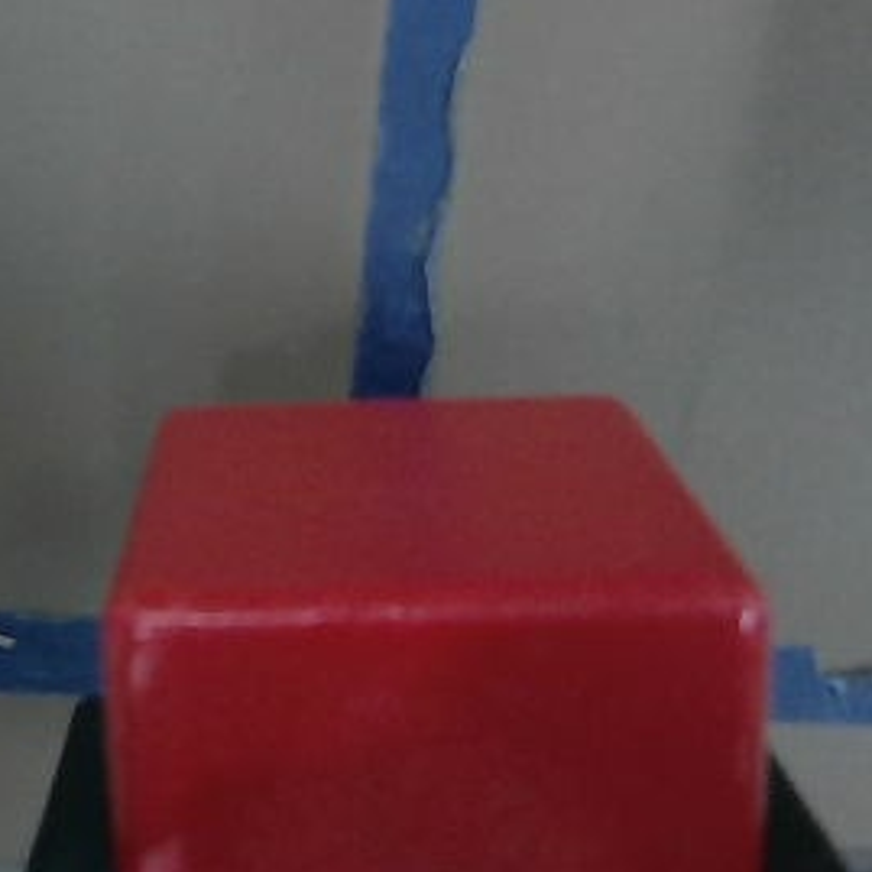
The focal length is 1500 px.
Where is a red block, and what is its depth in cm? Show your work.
Location: (439, 649)
Opposite edges: (108, 703), (763, 703)
Size in pixels = 763 − 108 = 655 px
Actual size ≈ 5.1 cm
Depth = focal length × actual size ÷ size in pixels = 1500 × 5.1 ÷ 655 = 11.7 cm
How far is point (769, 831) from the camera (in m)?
0.127
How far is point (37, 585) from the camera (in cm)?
17.3
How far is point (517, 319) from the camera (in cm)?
17.1
